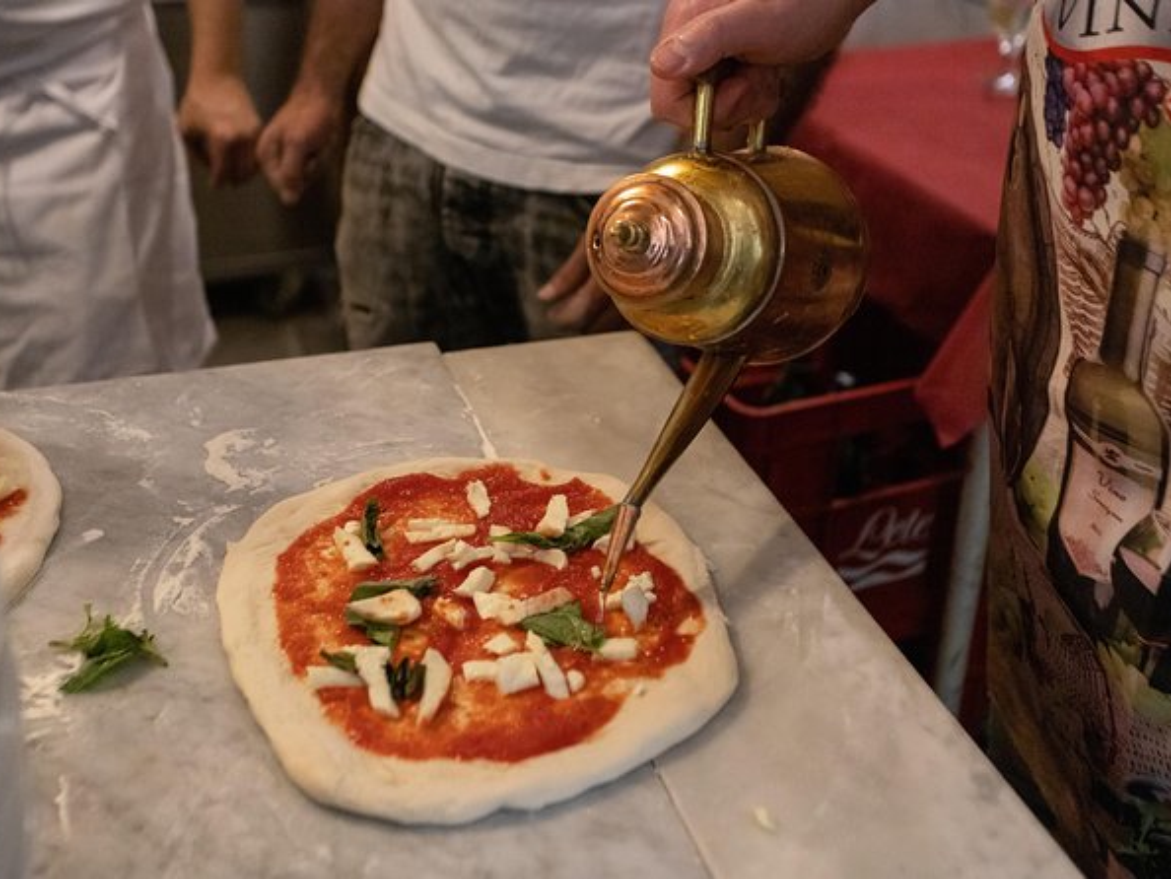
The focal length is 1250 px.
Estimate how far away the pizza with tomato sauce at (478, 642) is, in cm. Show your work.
Opposite edges: (222, 645), (733, 645)
True size ≈ 38.6 cm
Size in pixels = 733 - 222 = 511 px
Depth = focal length × true size / size in pixels = 1250 × 38.6 / 511 = 94.4 cm
